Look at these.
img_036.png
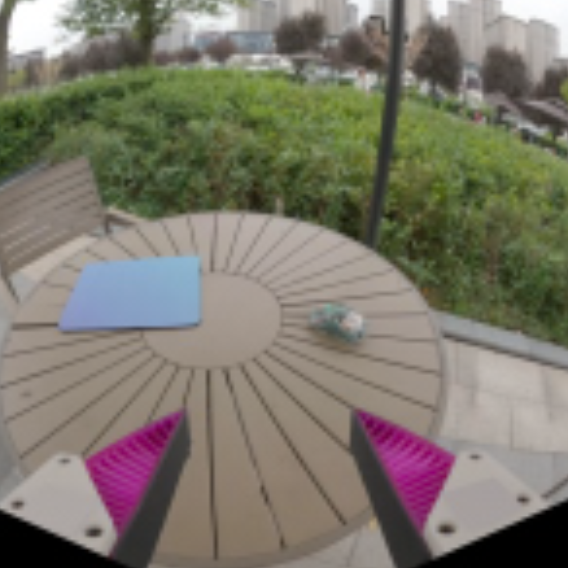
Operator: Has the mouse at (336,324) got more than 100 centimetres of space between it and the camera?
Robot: no
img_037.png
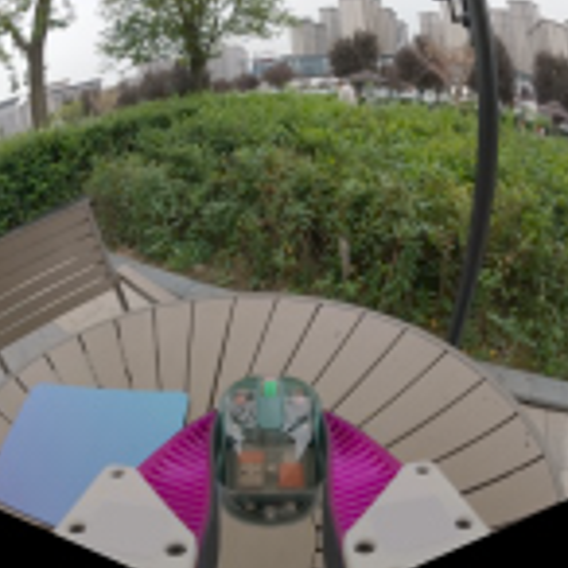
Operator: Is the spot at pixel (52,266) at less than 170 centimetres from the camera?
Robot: yes
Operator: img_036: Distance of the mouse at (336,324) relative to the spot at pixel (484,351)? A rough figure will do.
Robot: 151 centimetres
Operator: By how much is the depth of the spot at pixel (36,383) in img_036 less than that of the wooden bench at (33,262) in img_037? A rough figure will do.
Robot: 38 centimetres
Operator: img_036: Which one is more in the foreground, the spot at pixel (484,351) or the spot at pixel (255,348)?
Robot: the spot at pixel (255,348)
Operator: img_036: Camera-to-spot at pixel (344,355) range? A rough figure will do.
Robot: 52 centimetres
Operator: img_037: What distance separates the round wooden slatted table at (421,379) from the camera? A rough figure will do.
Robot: 40 centimetres
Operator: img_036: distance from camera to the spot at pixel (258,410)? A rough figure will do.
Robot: 43 centimetres
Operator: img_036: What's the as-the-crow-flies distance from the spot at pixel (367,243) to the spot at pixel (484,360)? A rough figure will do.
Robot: 100 centimetres
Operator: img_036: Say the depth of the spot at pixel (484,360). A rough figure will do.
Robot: 157 centimetres
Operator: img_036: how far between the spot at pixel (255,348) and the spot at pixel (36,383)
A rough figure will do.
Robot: 35 centimetres
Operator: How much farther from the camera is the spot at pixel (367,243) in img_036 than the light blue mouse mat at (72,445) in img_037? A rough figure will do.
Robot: 94 centimetres
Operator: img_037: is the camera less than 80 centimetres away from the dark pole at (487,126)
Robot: yes
